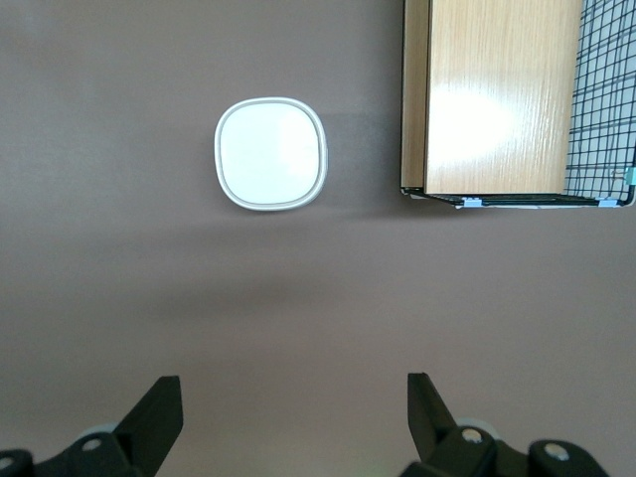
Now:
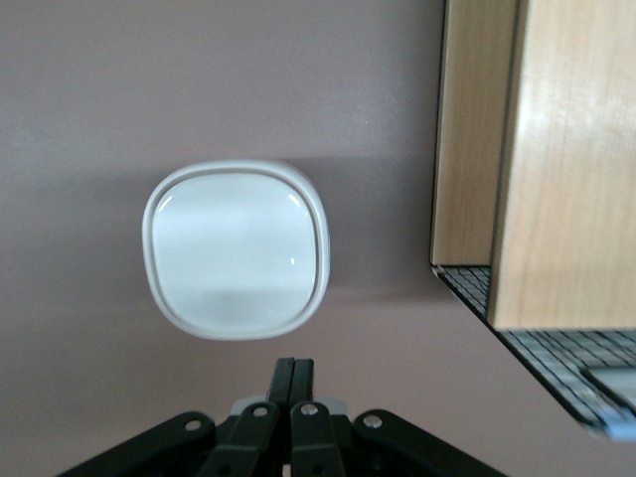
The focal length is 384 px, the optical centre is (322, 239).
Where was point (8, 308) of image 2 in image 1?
[104, 223]
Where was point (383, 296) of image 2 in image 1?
[367, 214]
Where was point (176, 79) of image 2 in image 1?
[227, 61]
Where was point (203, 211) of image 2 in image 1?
[251, 126]
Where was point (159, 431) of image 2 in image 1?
on the gripper
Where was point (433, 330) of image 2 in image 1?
[405, 240]
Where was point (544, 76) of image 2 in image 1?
[443, 41]
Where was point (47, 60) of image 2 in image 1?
[144, 50]
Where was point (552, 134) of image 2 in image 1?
[451, 73]
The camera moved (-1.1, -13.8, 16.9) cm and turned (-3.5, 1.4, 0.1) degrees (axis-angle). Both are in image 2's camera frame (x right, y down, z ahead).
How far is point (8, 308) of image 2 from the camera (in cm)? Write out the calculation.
Same point in image 1: (104, 223)
Lens distortion: small
Without the rotation = (104, 223) rotated by (3.5, -1.4, -0.1) degrees = (90, 199)
Disparity in y = 199 − 308 = -109 px
Pixels from centre = 199 − 239 = -40 px
Depth = (focal length × move down − pixels from centre × move ahead) / disparity = (384 × (-13.8) − (-40) × 16.9) / (-109) = (-5299.2 − (-676)) / (-109) = -4623.2 / (-109) = 42.4 cm
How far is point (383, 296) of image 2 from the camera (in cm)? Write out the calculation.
Same point in image 1: (367, 214)
Lens distortion: small
Without the rotation = (367, 214) rotated by (3.5, -1.4, -0.1) degrees = (358, 190)
Disparity in y = 190 − 296 = -106 px
Pixels from centre = 190 − 239 = -49 px
Depth = (focal length × move down − pixels from centre × move ahead) / disparity = (384 × (-13.8) − (-49) × 16.9) / (-106) = (-5299.2 − (-828.1)) / (-106) = -4471.1 / (-106) = 42.2 cm
